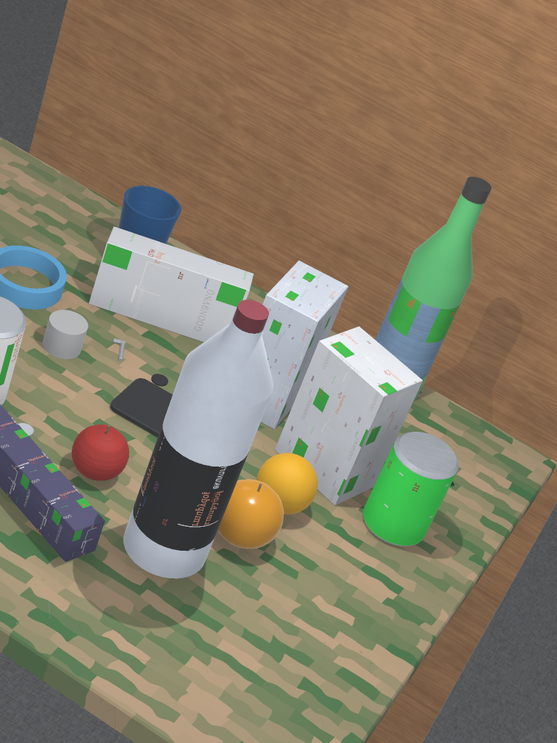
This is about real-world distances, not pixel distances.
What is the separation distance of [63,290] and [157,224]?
0.139 metres

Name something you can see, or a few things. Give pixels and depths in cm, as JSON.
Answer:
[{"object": "box", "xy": [296, 331], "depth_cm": 179.1}, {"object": "coin", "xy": [159, 379], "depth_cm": 187.0}]

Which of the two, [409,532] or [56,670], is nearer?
[56,670]

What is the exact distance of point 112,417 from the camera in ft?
5.886

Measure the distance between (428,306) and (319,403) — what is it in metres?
0.211

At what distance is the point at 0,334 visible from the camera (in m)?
1.669

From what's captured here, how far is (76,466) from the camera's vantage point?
1687mm

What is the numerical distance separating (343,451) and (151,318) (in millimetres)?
327

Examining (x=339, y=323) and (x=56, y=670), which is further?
(x=339, y=323)

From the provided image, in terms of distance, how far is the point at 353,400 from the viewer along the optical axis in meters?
1.733

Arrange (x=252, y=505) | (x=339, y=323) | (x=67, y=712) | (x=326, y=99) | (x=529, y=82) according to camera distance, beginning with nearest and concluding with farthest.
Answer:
(x=252, y=505)
(x=529, y=82)
(x=326, y=99)
(x=339, y=323)
(x=67, y=712)

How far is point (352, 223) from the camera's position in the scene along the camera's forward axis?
2.289 metres

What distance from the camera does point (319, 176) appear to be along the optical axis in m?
2.281

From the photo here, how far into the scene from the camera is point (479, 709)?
9.704 ft

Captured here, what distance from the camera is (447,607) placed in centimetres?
172.0

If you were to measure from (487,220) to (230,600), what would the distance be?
30.79 inches

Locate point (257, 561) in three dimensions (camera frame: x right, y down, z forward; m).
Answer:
(-0.022, 0.198, 1.685)

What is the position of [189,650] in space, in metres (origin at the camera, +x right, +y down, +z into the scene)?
(-0.086, 0.269, 1.558)
